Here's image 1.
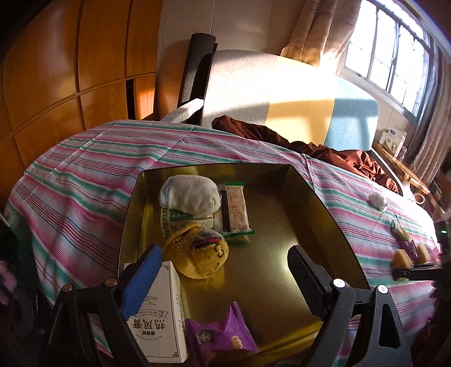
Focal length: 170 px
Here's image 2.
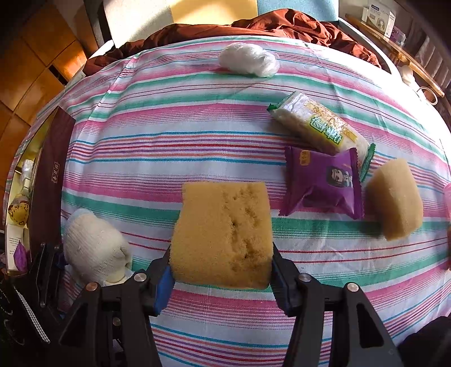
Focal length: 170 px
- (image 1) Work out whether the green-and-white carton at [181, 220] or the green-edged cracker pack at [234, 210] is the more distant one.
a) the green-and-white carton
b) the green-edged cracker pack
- b
